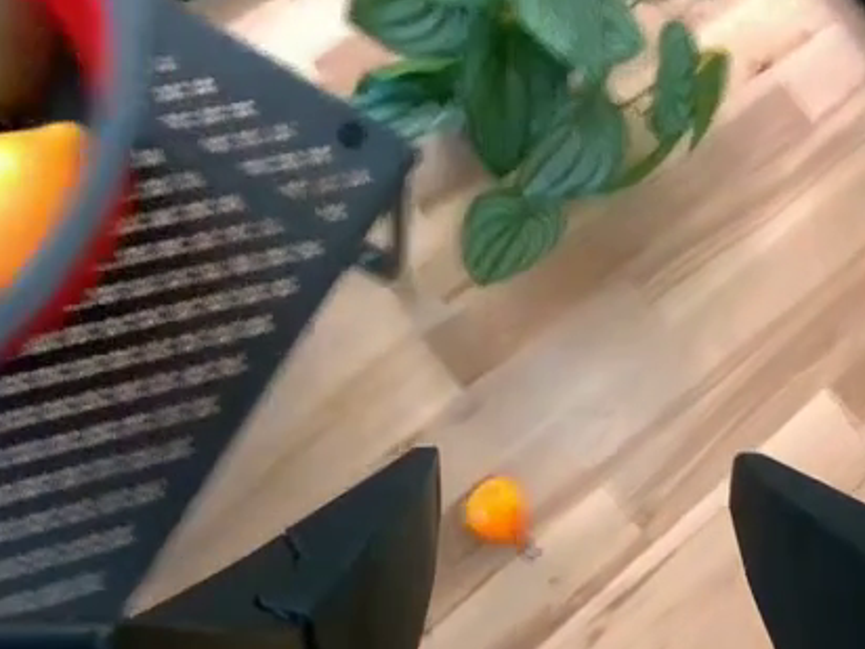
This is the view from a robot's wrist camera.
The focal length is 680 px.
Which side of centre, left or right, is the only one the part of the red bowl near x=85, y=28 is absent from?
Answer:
Right.
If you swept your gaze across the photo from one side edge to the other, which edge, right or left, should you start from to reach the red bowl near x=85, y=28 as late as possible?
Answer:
Right.
